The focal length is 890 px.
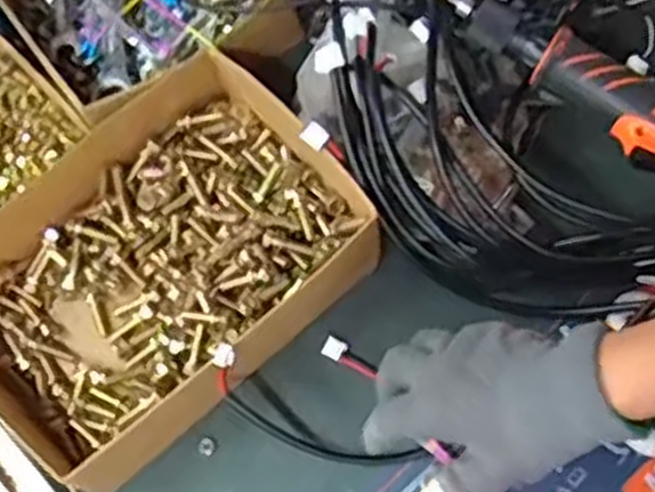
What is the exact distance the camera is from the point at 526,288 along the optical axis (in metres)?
0.589

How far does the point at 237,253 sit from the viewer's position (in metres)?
0.602

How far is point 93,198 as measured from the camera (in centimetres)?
63.9

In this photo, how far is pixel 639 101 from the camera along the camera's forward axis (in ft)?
1.892

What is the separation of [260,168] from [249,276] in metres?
0.085

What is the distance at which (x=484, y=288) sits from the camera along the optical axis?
1.950 feet

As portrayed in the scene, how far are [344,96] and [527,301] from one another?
7.12 inches

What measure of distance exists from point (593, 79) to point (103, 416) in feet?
1.273

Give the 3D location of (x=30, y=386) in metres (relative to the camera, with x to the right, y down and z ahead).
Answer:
(-0.198, 0.096, 0.608)

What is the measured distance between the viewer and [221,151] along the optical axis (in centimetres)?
64.1

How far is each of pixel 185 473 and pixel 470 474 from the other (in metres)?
0.216

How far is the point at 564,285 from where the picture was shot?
58.0 cm

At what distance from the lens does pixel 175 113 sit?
0.648 m

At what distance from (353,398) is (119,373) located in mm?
158

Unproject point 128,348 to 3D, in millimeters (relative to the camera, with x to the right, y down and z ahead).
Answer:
(-133, 71, 610)

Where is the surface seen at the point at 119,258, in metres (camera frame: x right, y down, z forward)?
(-0.142, 0.011, 0.633)

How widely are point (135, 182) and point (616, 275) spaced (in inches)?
13.18

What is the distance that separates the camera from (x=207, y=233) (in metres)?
0.629
